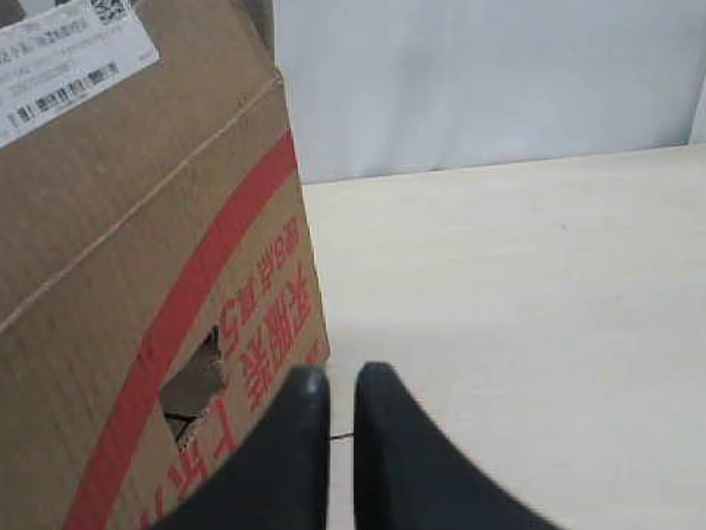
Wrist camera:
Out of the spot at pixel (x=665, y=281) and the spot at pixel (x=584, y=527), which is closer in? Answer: the spot at pixel (x=584, y=527)
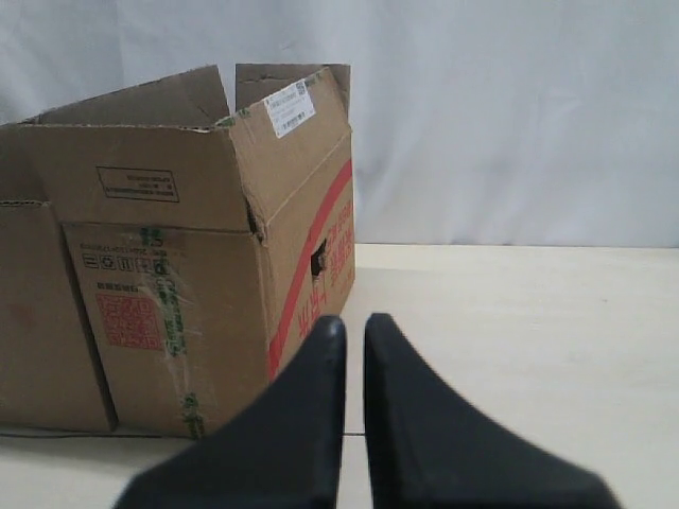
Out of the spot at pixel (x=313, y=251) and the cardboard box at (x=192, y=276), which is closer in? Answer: the cardboard box at (x=192, y=276)
